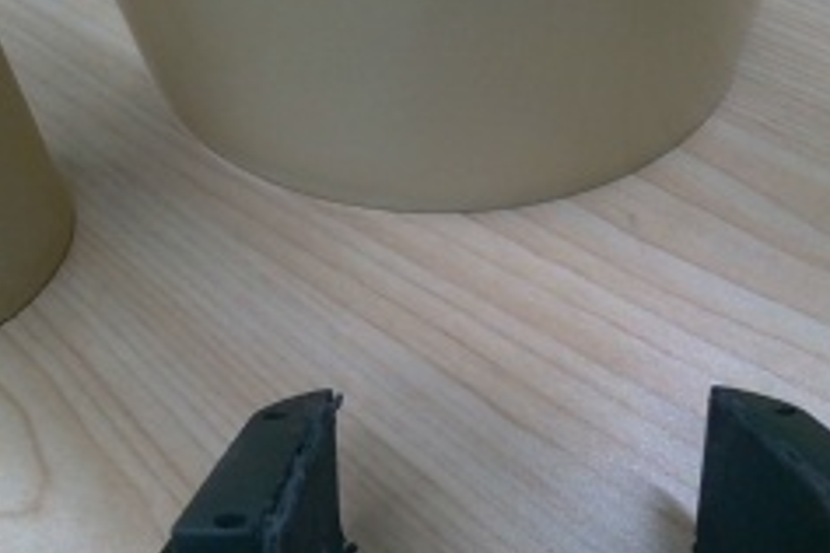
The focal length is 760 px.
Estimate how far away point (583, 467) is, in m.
0.115
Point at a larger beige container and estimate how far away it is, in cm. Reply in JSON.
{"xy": [404, 89], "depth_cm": 12.1}
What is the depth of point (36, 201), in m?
0.127
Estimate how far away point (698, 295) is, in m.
0.132
